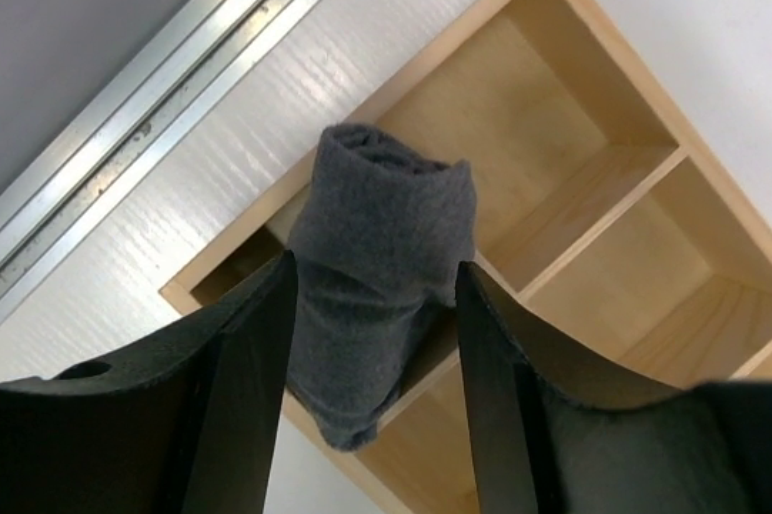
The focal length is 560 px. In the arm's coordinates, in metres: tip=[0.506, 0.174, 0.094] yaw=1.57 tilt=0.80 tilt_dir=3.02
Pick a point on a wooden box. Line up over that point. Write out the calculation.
Wooden box: pixel (570, 112)
Where the gripper would land: (375, 268)
Gap right in the picture ≈ 0.082 m
Gap up in the picture ≈ 0.049 m
Picture right, in the arm's axes = (cos(yaw), sin(yaw)) = (cos(1.57), sin(1.57)) = (0.001, 1.000)
Picture up, in the arm's axes = (-sin(yaw), cos(yaw)) = (-1.000, 0.001)
Move = gap right × picture right + gap up × picture up = 0.082 × (0.001, 1.000) + 0.049 × (-1.000, 0.001) = (-0.049, 0.082) m
New position = tip + move = (0.506, 0.174) + (-0.049, 0.082) = (0.457, 0.256) m
Length of the move = √((-0.049)² + 0.082²) = 0.096 m
Lined up already (within 0.02 m)? 0.096 ≥ 0.02, so no
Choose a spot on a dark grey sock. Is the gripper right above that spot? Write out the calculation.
Dark grey sock: pixel (383, 230)
Where the gripper would land: (375, 268)
Gap right in the picture ≈ 0.002 m
Gap up in the picture ≈ 0.011 m
Picture right, in the arm's axes = (cos(yaw), sin(yaw)) = (cos(1.57), sin(1.57)) = (0.001, 1.000)
Picture up, in the arm's axes = (-sin(yaw), cos(yaw)) = (-1.000, 0.001)
Move = gap right × picture right + gap up × picture up = 0.002 × (0.001, 1.000) + 0.011 × (-1.000, 0.001) = (-0.011, 0.002) m
New position = tip + move = (0.506, 0.174) + (-0.011, 0.002) = (0.495, 0.176) m
Length of the move = √((-0.011)² + 0.002²) = 0.011 m
Lined up (within 0.02 m)? 0.011 < 0.02, so yes
